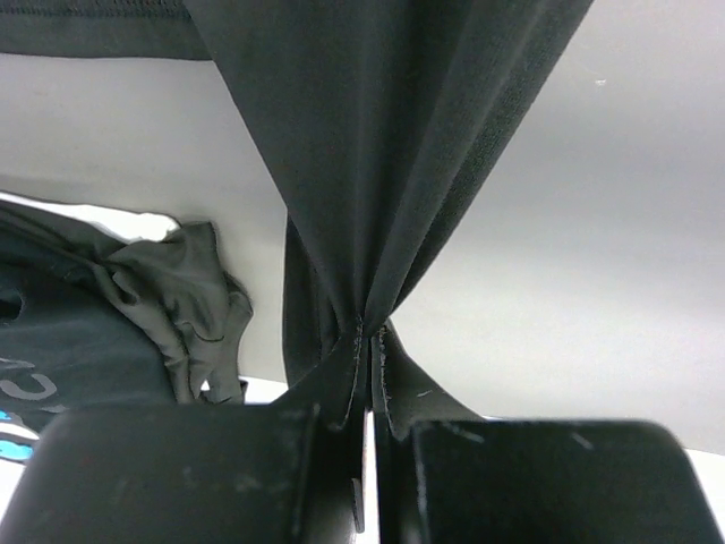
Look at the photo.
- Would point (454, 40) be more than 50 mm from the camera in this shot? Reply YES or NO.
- YES.
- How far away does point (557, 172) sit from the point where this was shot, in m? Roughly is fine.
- Approx. 0.17 m.
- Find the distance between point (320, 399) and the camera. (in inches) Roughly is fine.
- Approx. 3 in.
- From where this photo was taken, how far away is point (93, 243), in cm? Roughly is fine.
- Approx. 20 cm.
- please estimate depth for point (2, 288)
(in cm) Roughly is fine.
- Approx. 16 cm.
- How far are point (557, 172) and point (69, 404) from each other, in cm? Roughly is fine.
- Approx. 28 cm.
